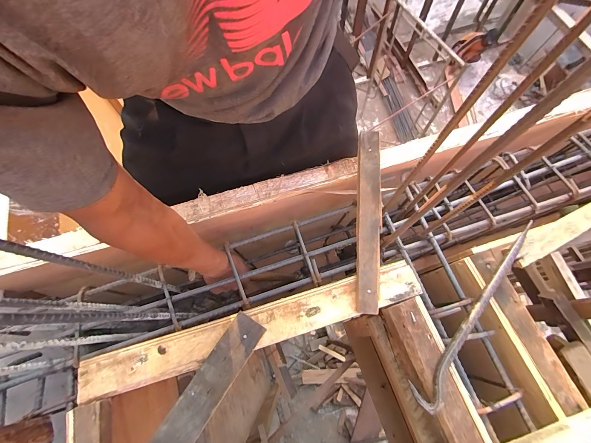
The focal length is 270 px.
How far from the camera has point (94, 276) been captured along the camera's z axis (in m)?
0.698

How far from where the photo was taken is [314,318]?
0.483m

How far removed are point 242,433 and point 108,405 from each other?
5.330 feet

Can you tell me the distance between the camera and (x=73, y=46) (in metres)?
0.172

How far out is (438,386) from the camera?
16.53 inches

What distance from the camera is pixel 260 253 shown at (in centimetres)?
74.1

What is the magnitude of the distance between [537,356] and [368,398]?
141.2cm

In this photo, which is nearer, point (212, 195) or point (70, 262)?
point (70, 262)

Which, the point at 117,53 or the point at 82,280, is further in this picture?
the point at 82,280

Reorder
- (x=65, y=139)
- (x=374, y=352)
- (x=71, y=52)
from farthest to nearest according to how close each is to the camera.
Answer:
(x=374, y=352) > (x=65, y=139) > (x=71, y=52)

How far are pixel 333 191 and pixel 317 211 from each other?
0.523ft

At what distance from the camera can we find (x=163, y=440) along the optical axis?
0.394 meters

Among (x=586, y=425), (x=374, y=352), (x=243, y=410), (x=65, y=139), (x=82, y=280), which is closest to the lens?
(x=65, y=139)

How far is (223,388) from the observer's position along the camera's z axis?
16.71 inches

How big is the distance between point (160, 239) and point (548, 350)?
25.12 inches

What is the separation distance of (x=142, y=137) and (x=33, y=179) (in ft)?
0.868

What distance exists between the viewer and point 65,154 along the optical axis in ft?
0.746

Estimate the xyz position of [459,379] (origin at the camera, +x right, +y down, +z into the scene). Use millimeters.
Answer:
(261, 252, 438)

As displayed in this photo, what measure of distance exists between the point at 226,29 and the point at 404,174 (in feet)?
1.556

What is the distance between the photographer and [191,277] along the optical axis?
1.890 ft

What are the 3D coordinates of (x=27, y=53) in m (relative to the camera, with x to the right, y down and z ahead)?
(-0.149, -0.094, 0.154)

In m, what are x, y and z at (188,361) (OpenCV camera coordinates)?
(-0.179, 0.234, 0.458)

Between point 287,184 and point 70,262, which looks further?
point 287,184
